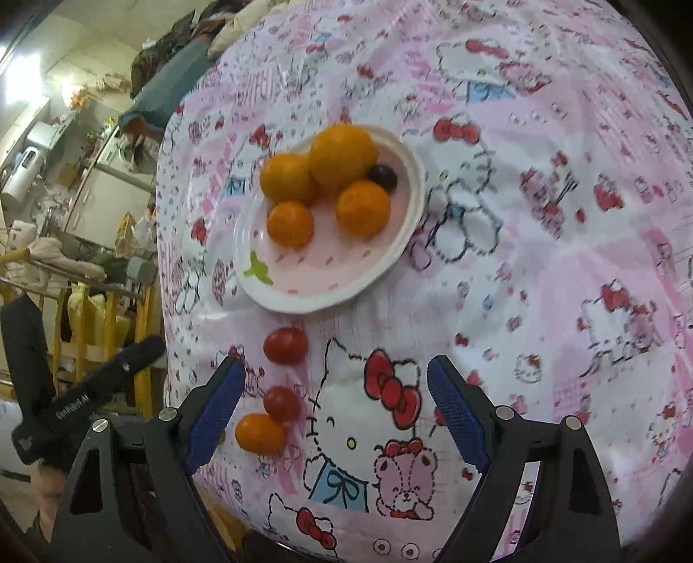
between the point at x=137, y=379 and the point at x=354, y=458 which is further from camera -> the point at x=137, y=379
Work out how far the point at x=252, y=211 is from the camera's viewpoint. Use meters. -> approximately 0.277 m
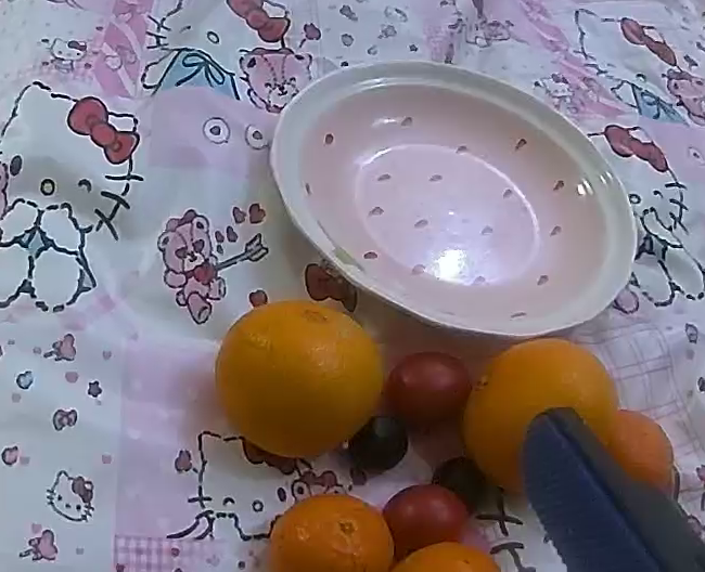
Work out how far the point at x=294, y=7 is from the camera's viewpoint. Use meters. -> approximately 0.432 m
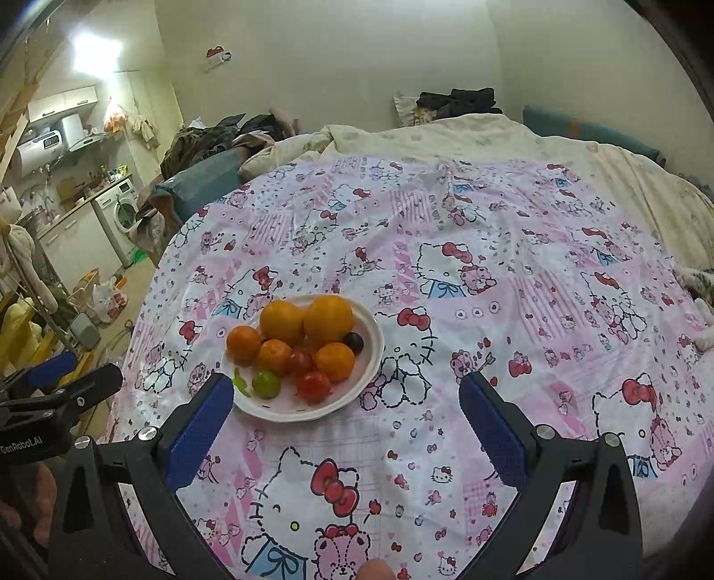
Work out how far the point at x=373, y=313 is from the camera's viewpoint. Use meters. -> approximately 0.355 m
